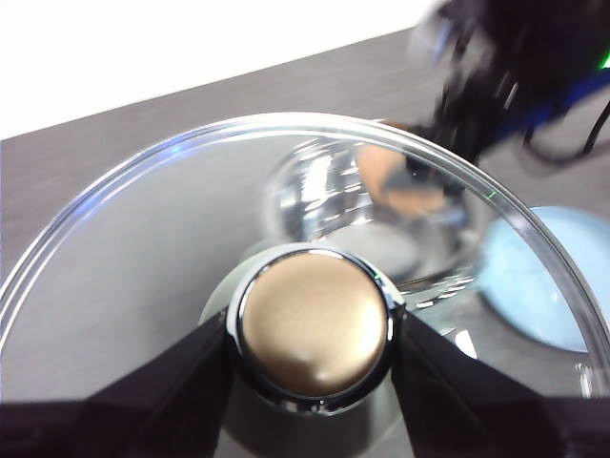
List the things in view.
Glass lid with knob, black gripper fingers, shiny metallic object, brown item, light blue round item, dark blurry shape, grey surface

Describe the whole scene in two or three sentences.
A clear glass lid with a tan-topped, dark-rimmed knob fills much of the view, with black gripper fingers on either side of the knob. Behind it, blurred, are a shiny metallic object with something brown by it and a light blue round item on a grey surface. A dark, blurry shape is at the upper right.

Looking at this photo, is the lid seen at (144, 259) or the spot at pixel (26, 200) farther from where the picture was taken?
spot at pixel (26, 200)

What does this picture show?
It shows a close view of a transparent lid's knob between black gripper fingers, above a grey surface with blurred objects on it.

